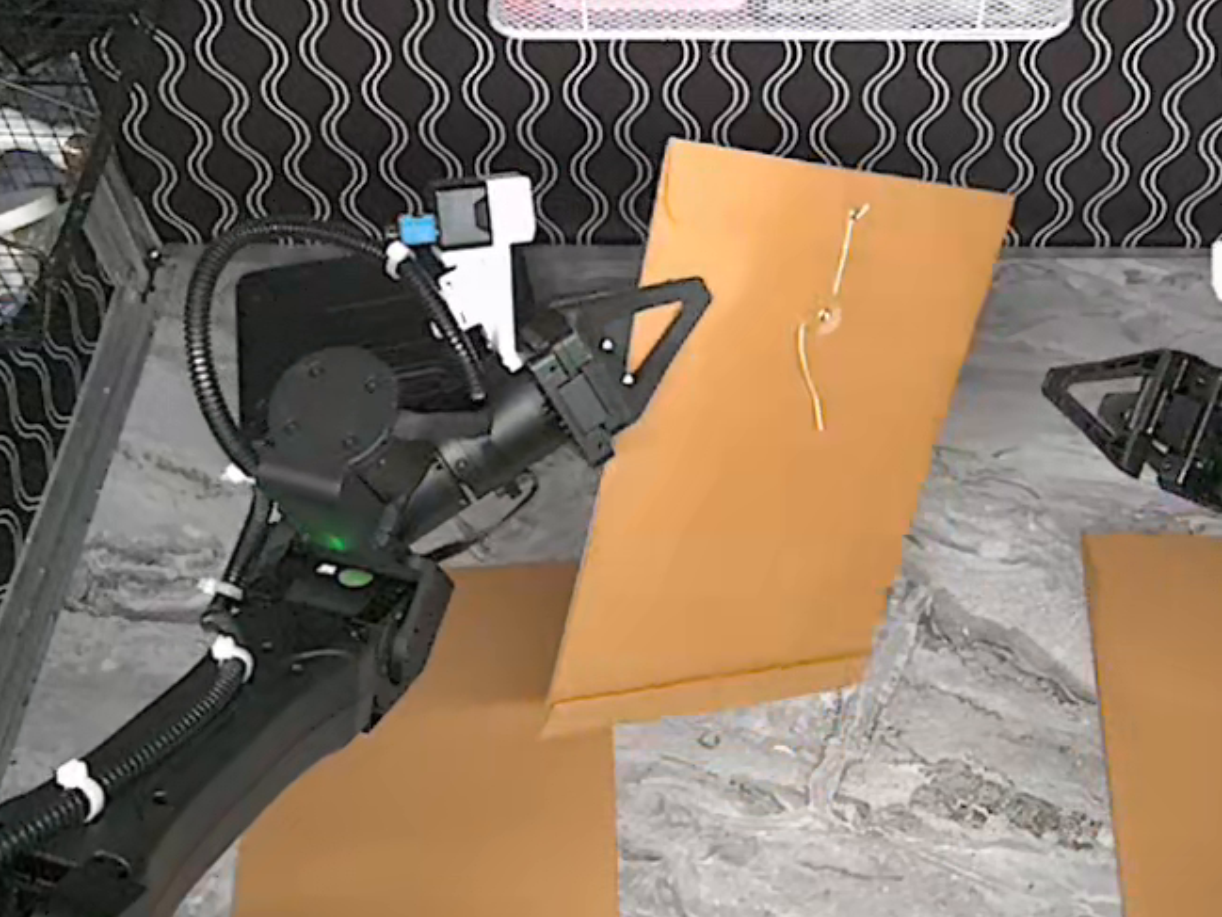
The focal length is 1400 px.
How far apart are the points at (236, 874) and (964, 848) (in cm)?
46.4
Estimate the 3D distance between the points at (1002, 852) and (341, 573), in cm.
48.2
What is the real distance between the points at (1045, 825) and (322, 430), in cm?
55.5
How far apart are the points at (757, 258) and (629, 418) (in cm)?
10.7
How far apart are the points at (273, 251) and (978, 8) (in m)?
0.671
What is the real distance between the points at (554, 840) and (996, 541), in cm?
38.6
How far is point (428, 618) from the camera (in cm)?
66.1
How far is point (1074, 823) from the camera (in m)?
0.908
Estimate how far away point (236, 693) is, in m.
0.555
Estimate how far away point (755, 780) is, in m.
0.926
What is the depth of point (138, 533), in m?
1.048
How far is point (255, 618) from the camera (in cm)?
61.3
